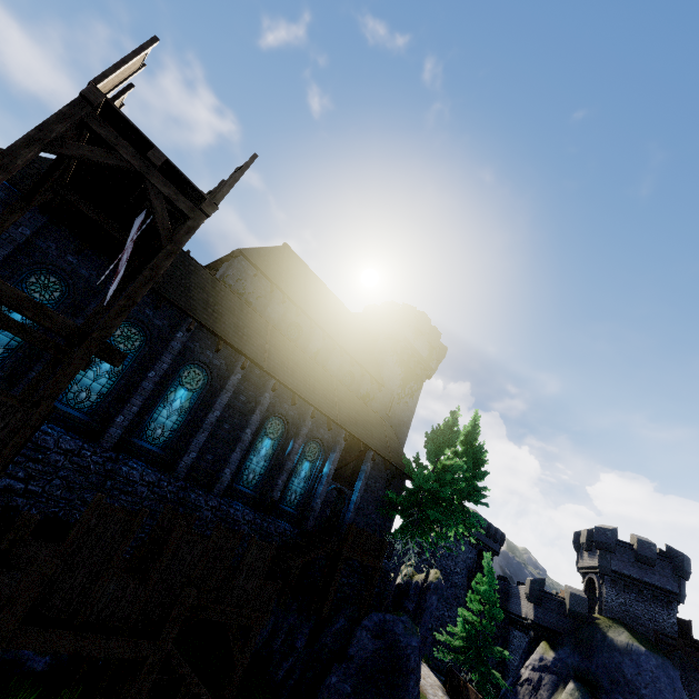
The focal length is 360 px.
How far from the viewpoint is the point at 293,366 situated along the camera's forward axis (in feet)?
66.3

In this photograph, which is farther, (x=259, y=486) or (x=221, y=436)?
(x=259, y=486)

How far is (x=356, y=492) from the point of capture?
2205cm

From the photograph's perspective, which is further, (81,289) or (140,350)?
(140,350)

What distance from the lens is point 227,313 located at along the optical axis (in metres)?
17.5

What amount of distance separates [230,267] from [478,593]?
108 ft

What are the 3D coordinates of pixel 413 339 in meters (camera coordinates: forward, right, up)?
(32.63, 5.94, 0.90)

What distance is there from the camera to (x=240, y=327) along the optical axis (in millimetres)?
17848

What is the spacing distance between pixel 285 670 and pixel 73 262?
19172mm

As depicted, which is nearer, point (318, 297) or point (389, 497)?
point (389, 497)

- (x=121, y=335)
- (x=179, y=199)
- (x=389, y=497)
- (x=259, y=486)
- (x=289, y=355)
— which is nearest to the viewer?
(x=179, y=199)

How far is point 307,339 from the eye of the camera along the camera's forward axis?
957 inches

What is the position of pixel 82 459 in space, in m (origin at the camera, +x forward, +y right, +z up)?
(12.23, -9.14, -3.78)

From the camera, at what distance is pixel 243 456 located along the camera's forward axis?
1709 centimetres

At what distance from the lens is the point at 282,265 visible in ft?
80.9

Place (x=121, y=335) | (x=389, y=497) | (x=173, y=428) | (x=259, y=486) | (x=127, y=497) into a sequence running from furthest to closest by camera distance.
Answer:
(x=389, y=497), (x=259, y=486), (x=173, y=428), (x=121, y=335), (x=127, y=497)

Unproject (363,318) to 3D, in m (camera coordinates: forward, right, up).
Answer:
(35.20, 1.45, 3.06)

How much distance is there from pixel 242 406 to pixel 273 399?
180 cm

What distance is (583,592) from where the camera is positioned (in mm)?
29602

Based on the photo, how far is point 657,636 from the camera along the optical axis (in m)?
26.4

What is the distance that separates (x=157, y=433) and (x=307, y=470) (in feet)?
27.5

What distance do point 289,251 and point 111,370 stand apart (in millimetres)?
16520

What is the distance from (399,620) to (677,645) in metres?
24.2
